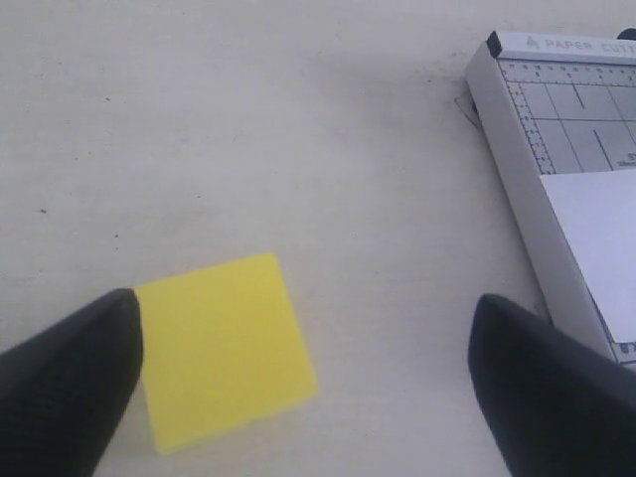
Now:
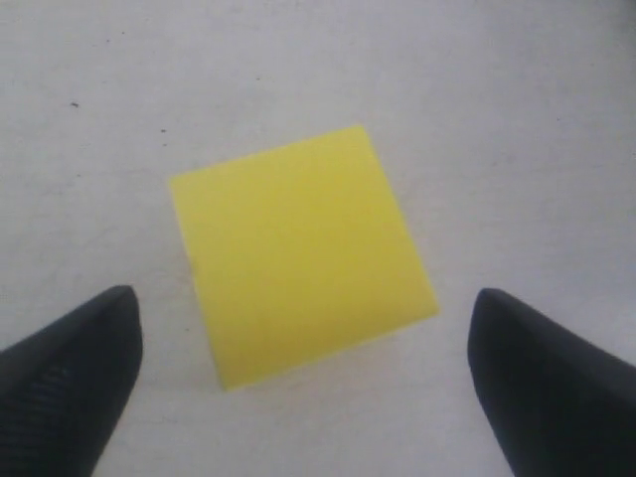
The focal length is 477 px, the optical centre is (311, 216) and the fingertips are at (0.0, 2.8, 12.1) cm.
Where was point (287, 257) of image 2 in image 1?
[212, 353]
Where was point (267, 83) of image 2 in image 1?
[204, 201]
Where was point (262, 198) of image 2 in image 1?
[197, 308]
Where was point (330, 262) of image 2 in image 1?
[242, 358]
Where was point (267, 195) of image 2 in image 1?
[200, 306]
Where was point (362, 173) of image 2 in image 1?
[270, 291]
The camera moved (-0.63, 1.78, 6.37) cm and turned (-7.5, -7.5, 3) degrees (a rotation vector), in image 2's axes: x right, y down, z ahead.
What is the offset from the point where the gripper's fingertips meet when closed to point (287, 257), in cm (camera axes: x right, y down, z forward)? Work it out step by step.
Match in image 1: (212, 353)
Lens distortion: small
Corrected for the turn = (212, 353) rotated by (7.5, 7.5, -3) degrees = (283, 289)
Disparity in y = 289 − 257 = 32 px
Pixels from centre = 289 − 216 = 73 px
Depth = (focal length × move down − pixels from centre × move ahead) / disparity = (477 × 1.78 − 73 × 6.37) / 32 = (849.06 − 465.01) / 32 = 384.05 / 32 = 12.0 cm
Right of the camera = (x − centre x) × depth / focal length = (287 − 311) × 12.0 / 477 = -0.6 cm
Down from the camera = (y − centre y) × depth / focal length = (257 − 216) × 12.0 / 477 = 1.0 cm
From the fingertips = (right, down, depth) − fingertips = (-0.6, 1.0, 12.0) − (0.0, 2.8, 12.1) = (-0.6, -1.8, -0.1) cm
If I closed now, would that point be between the fingertips? maybe
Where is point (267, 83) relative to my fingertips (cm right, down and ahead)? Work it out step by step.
Match in image 1: (204, 201)
Lens distortion: small
Corrected for the turn = (204, 201) rotated by (7.5, 7.5, -3) degrees = (265, 143)
Disparity in y = 143 − 83 = 60 px
Pixels from centre = 143 − 216 = -73 px
Depth = (focal length × move down − pixels from centre × move ahead) / disparity = (477 × 1.78 − (-73) × 6.37) / 60 = (849.06 − (-465.01)) / 60 = 1314.07 / 60 = 21.9 cm
Right of the camera = (x − centre x) × depth / focal length = (267 − 311) × 21.9 / 477 = -2.0 cm
Down from the camera = (y − centre y) × depth / focal length = (83 − 216) × 21.9 / 477 = -6.1 cm
From the fingertips = (right, down, depth) − fingertips = (-2.0, -6.1, 21.9) − (0.0, 2.8, 12.1) = (-2.0, -8.9, 9.8) cm
If I closed now, would that point be between the fingertips? no
